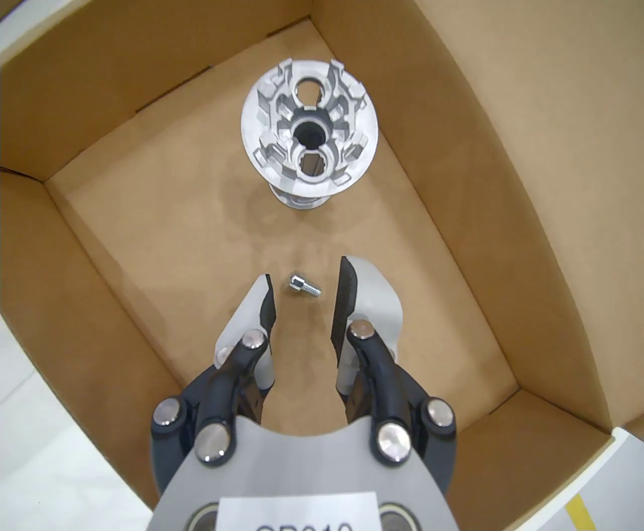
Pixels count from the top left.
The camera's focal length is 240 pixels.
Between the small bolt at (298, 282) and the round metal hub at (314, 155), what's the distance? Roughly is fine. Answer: About 8 centimeters.
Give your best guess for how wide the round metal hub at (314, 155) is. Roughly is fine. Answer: About 5 centimeters.
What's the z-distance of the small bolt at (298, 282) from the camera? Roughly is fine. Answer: About 15 centimeters.
